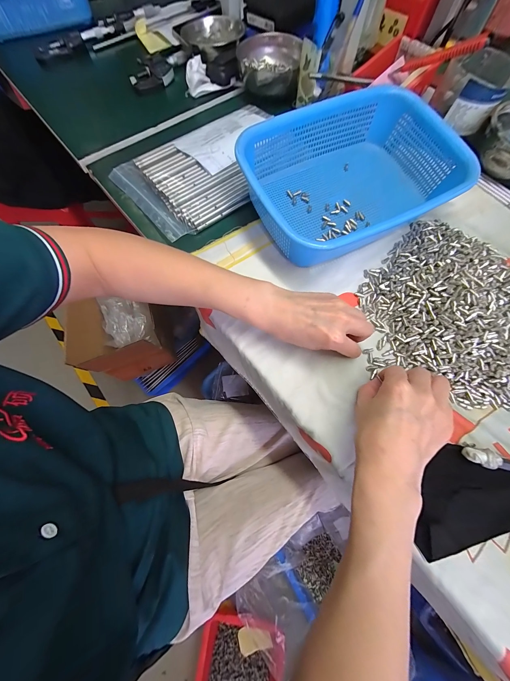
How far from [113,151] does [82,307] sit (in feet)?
2.092

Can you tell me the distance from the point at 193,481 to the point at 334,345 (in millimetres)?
335

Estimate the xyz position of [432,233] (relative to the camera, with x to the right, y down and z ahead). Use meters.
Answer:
(0.256, -0.153, 0.350)

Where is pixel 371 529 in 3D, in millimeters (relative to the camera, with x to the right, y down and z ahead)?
(86, 140, 180)

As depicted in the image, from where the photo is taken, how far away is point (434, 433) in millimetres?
204

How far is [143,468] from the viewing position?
34.2 cm

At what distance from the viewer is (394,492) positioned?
188 millimetres

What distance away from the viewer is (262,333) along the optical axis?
30.5 cm

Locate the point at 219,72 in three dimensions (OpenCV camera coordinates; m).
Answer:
(-0.068, -0.508, 0.460)

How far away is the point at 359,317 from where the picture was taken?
251 mm

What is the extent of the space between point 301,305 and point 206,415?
304 millimetres

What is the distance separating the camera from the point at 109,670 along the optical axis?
0.188m

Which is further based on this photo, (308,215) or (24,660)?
(308,215)

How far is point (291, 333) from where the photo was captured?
0.843ft

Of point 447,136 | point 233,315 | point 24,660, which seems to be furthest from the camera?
point 447,136

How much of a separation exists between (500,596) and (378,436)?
183 mm

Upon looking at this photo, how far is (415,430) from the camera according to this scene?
0.202 meters

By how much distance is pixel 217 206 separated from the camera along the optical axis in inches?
14.50

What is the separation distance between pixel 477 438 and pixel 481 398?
45 millimetres

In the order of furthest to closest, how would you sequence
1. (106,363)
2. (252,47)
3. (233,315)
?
(106,363) > (252,47) > (233,315)

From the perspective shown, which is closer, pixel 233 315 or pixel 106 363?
pixel 233 315

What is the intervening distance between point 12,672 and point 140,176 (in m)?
0.507

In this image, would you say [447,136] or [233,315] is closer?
[233,315]
